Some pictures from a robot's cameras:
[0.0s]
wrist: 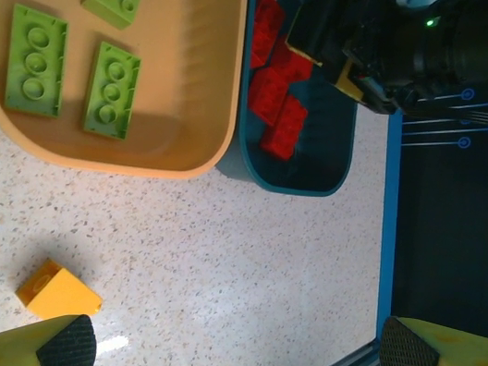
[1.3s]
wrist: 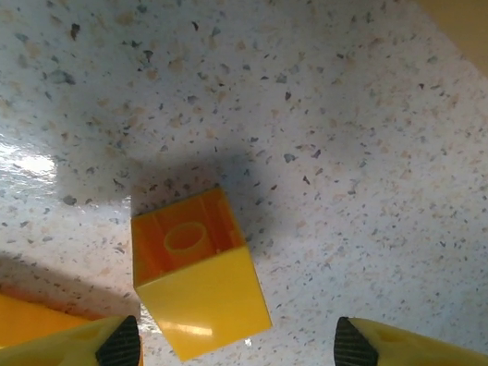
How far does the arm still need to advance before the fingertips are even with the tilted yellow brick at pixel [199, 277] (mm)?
about 9mm
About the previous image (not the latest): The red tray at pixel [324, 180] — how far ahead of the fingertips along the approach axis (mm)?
about 281mm
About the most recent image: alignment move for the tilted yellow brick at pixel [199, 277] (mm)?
left 10mm and up 11mm
